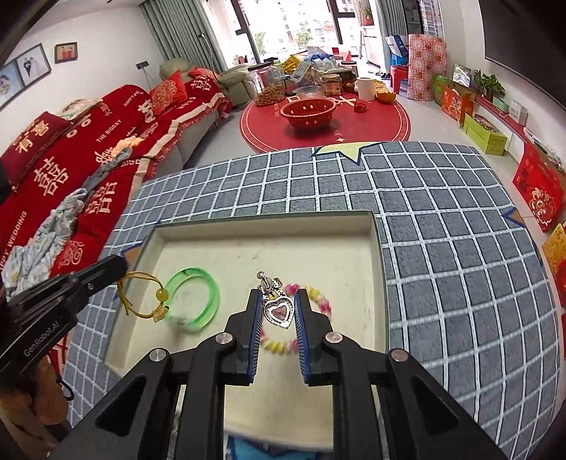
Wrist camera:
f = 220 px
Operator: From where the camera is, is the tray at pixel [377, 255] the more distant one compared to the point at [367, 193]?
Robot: No.
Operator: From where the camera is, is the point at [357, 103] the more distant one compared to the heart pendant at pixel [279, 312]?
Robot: Yes.
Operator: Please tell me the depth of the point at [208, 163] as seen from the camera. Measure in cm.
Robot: 156.7 centimeters.
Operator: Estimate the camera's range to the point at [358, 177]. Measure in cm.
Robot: 29.0 centimeters.
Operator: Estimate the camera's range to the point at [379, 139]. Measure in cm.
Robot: 54.8 centimeters.
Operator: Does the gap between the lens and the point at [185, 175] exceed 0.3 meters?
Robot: Yes.
